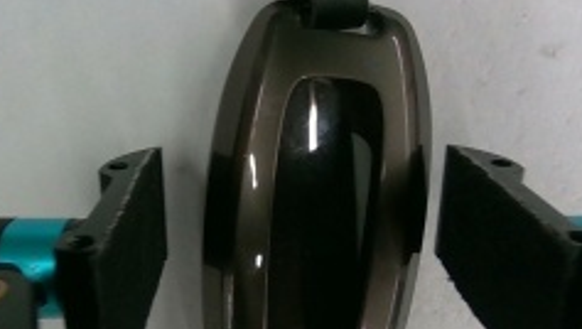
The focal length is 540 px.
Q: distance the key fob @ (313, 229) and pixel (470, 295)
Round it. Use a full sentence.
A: Taking depth into account, the key fob @ (313, 229) and pixel (470, 295) are 3 cm apart.
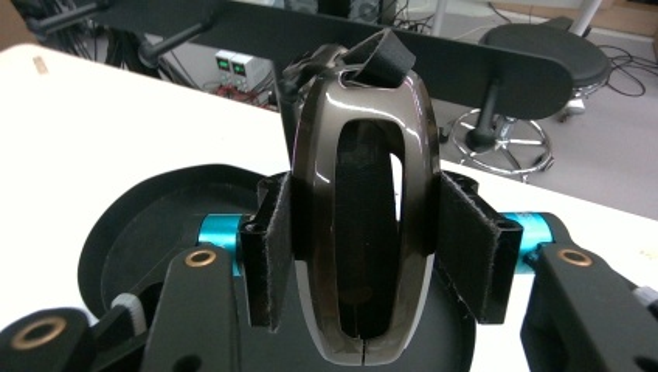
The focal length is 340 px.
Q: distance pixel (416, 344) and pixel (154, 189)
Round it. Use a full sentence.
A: Taking depth into account, pixel (416, 344) and pixel (154, 189) are 25 cm apart.
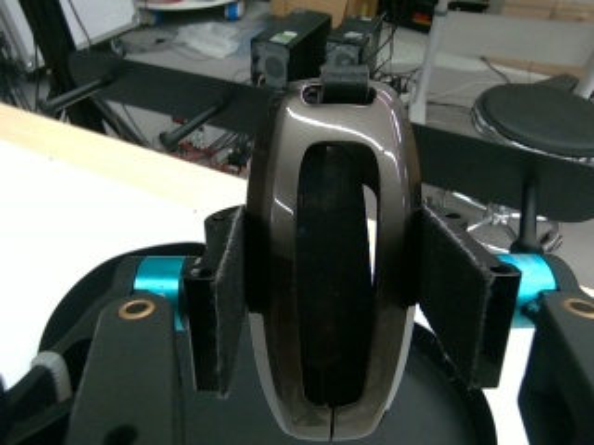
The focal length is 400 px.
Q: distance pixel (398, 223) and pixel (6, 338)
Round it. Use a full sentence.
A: Taking depth into account, pixel (398, 223) and pixel (6, 338) are 32 cm apart.
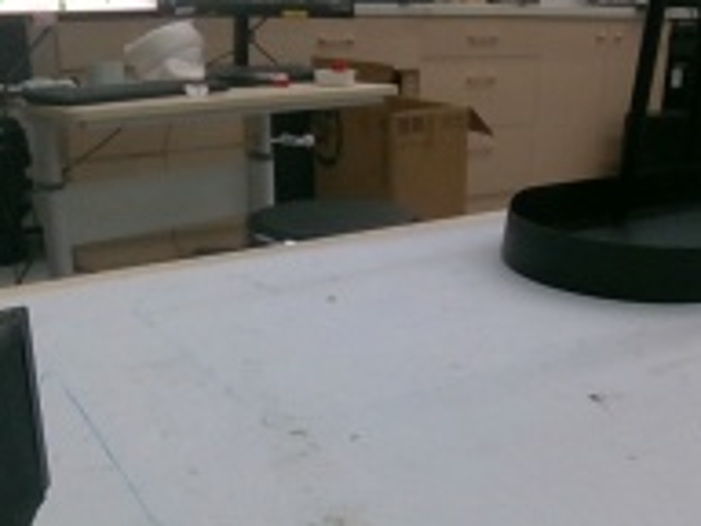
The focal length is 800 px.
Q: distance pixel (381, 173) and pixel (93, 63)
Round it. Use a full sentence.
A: Taking depth into account, pixel (381, 173) and pixel (93, 63) are 77 cm apart.
